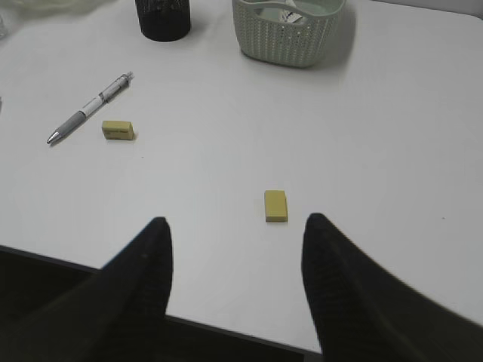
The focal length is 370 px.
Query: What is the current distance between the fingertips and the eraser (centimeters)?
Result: 26 centimetres
